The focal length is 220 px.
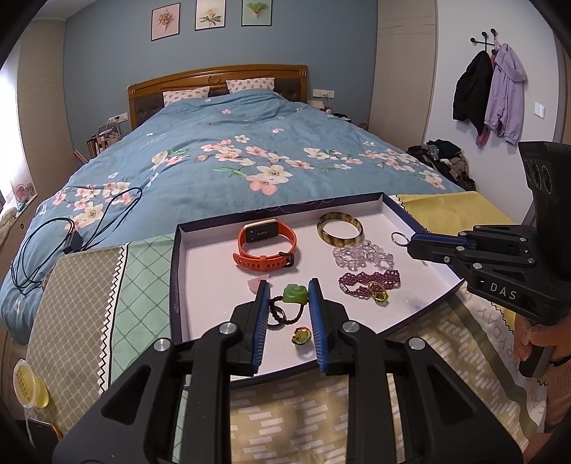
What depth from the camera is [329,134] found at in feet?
3.422

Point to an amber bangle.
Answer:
[340,228]

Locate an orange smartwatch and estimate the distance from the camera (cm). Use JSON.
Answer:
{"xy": [266, 246], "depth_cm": 25.8}

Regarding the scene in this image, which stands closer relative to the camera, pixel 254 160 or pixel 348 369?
pixel 348 369

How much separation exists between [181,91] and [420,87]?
2.184 m

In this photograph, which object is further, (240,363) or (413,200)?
(413,200)

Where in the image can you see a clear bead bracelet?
(362, 255)

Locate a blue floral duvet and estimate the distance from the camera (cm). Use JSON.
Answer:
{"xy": [249, 142], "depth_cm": 79.2}

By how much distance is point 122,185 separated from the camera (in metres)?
0.619

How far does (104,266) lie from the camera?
0.694ft

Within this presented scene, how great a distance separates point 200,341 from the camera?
64 mm

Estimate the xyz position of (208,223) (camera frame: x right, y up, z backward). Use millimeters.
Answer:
(-95, 8, -251)

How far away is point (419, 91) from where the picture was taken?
58.19 inches

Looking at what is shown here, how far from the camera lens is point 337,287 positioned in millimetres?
215

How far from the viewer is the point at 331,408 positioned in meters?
0.123

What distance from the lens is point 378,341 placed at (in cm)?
6.5

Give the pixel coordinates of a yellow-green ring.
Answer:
[301,336]

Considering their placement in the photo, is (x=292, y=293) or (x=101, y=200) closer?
(x=292, y=293)

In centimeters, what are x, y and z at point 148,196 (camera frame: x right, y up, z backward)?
(-33.7, 8.1, -44.9)

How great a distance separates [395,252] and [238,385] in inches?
9.13

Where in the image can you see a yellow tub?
[26,384]

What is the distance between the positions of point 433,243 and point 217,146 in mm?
696

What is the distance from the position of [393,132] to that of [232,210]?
2237 mm
